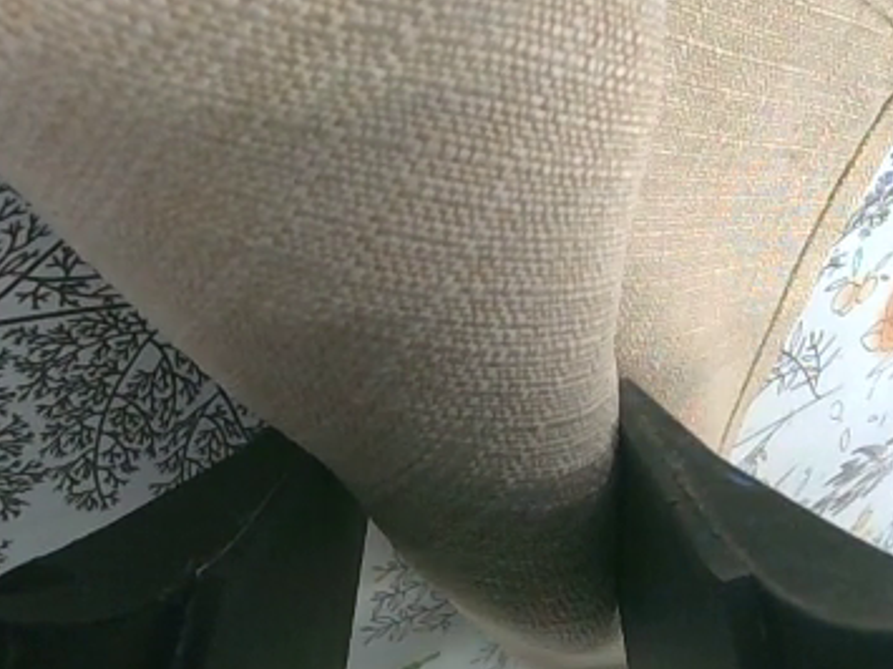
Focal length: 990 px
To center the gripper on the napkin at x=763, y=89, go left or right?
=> right
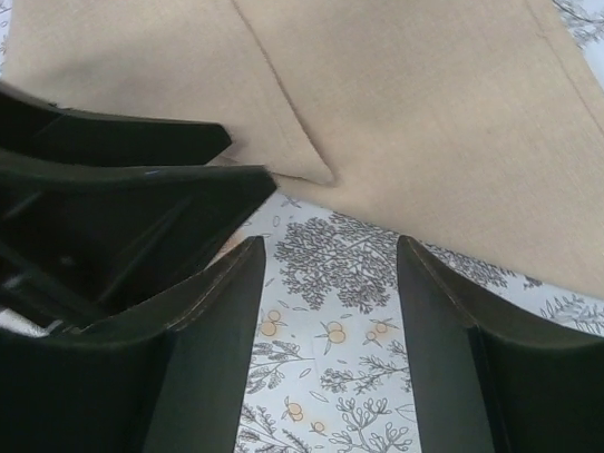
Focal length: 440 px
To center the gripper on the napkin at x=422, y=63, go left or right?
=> right
